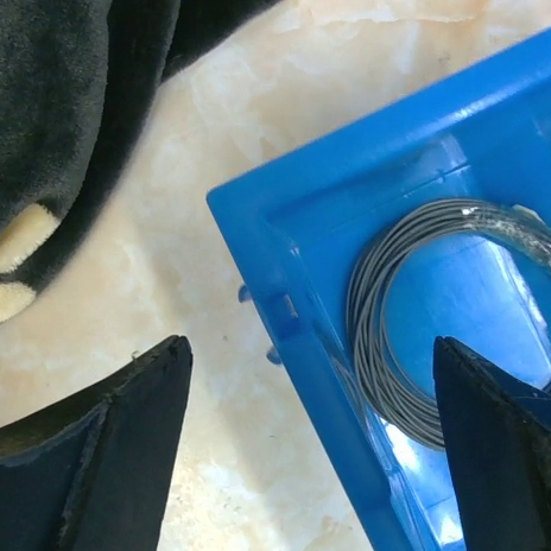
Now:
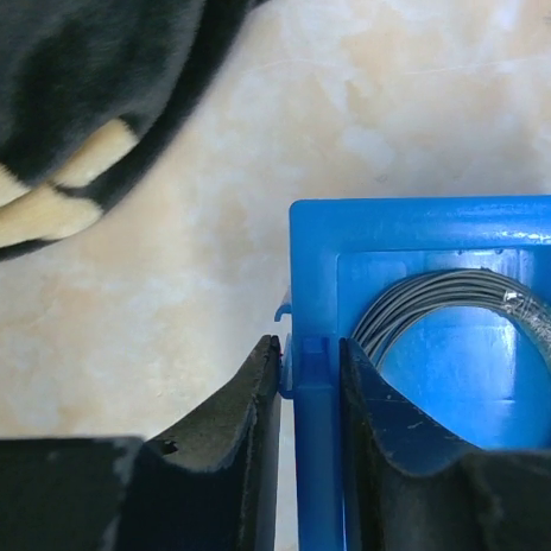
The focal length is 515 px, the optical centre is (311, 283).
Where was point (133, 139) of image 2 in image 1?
[54, 221]
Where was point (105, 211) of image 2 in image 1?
[38, 292]
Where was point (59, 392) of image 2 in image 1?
hidden
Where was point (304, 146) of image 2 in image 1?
hidden
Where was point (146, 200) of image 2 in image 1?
[80, 274]
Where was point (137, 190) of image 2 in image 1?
[70, 266]
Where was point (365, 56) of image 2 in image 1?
[275, 113]
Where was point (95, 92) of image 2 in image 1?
[7, 182]
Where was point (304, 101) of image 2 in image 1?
[222, 162]
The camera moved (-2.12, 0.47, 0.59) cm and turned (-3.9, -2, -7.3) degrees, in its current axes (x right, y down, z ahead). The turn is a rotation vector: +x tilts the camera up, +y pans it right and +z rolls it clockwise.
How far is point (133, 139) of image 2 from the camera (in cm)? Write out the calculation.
Same point in image 1: (54, 221)
Lens distortion: small
Corrected for the turn = (54, 221) rotated by (3.9, 2, 7.3) degrees = (85, 155)
Parallax in x = 85 - 133 = -48 px
Pixels from centre = 85 - 311 = -226 px
Depth = (focal length * move right - pixels from centre * move ahead) / parallax = (515 * (-2.12) - (-226) * 0.59) / (-48) = (-1091.8 - (-133.34)) / (-48) = -958.46 / (-48) = 20.0 cm
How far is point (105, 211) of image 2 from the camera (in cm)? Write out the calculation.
Same point in image 1: (38, 292)
Lens distortion: small
Corrected for the turn = (38, 292) rotated by (3.9, 2, 7.3) degrees = (63, 224)
Parallax in x = 63 - 105 = -42 px
Pixels from centre = 63 - 311 = -248 px
Depth = (focal length * move right - pixels from centre * move ahead) / parallax = (515 * (-2.12) - (-248) * 0.59) / (-42) = (-1091.8 - (-146.32)) / (-42) = -945.48 / (-42) = 22.5 cm
